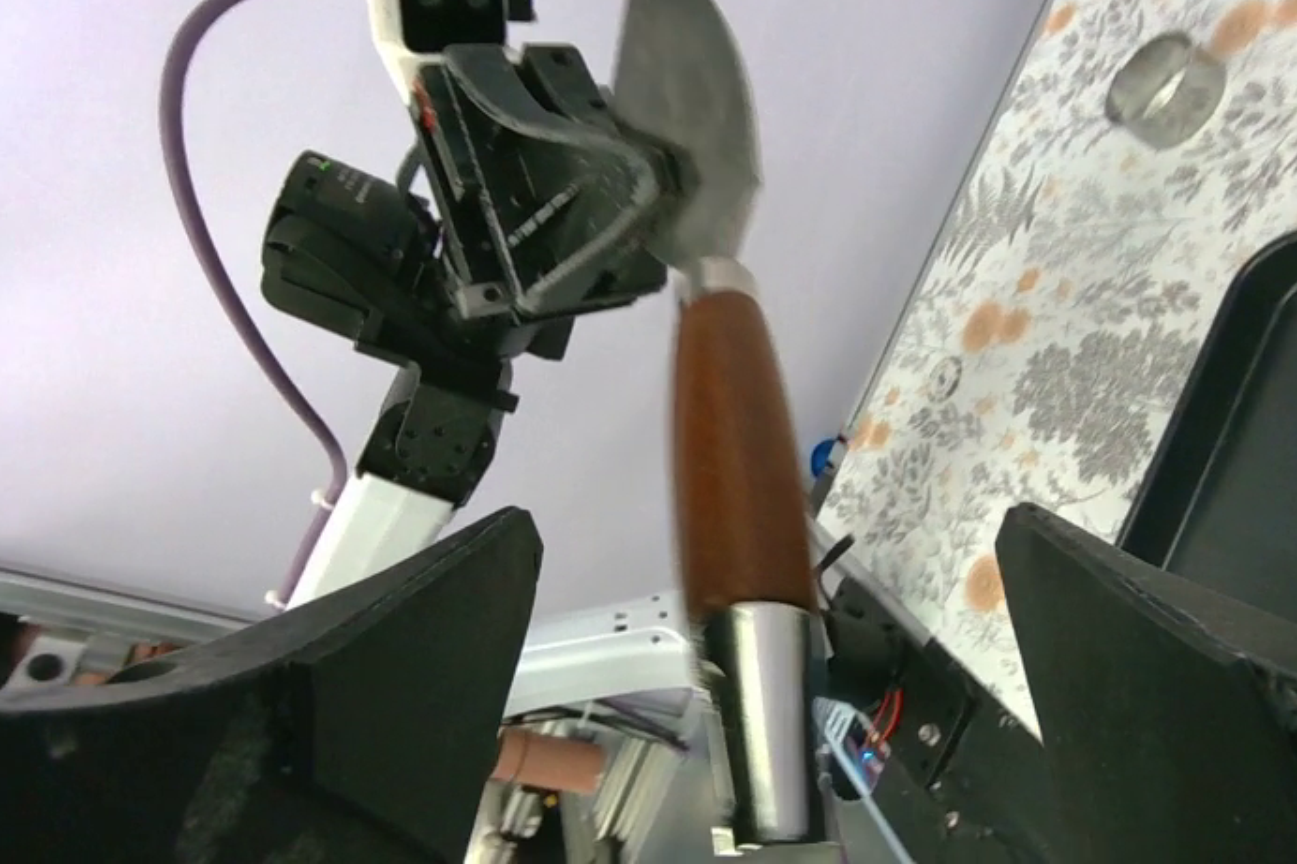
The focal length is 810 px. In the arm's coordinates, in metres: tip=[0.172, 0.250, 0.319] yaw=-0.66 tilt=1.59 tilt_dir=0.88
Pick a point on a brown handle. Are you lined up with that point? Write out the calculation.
Brown handle: at (739, 490)
Where the gripper would land if it went straight down: (768, 523)
Gap right in the picture ≈ 0.006 m, after correcting for the viewing angle (in raw pixels, the point is left of the landing spot)
Gap up in the picture ≈ 0.001 m
Picture right, in the arm's axes = (cos(yaw), sin(yaw)) = (cos(-0.66), sin(-0.66)) = (0.790, -0.613)
Picture up, in the arm's axes = (-sin(yaw), cos(yaw)) = (0.613, 0.790)
Move = gap right · picture right + gap up · picture up = 0.006 · (0.790, -0.613) + 0.001 · (0.613, 0.790) = (0.005, -0.003) m
Target = tip + move = (0.172, 0.250) + (0.005, -0.003) = (0.177, 0.247) m
Distance to move = √(0.005² + (-0.003)²) = 0.006 m
Lined up (within 0.02 m)? 0.006 < 0.02, so yes
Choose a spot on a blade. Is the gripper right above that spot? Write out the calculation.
Blade: at (679, 94)
Where the gripper would land if it went straight down: (768, 523)
Gap right in the picture ≈ 0.003 m
Gap up in the picture ≈ 0.131 m
Picture right, in the arm's axes = (cos(yaw), sin(yaw)) = (cos(-0.66), sin(-0.66)) = (0.790, -0.613)
Picture up, in the arm's axes = (-sin(yaw), cos(yaw)) = (0.613, 0.790)
Move = gap right · picture right + gap up · picture up = 0.003 · (0.790, -0.613) + 0.131 · (0.613, 0.790) = (0.083, 0.102) m
Target = tip + move = (0.172, 0.250) + (0.083, 0.102) = (0.255, 0.352) m
Distance to move = √(0.083² + 0.102²) = 0.132 m
Lined up (within 0.02 m)? 0.132 ≥ 0.02, so no
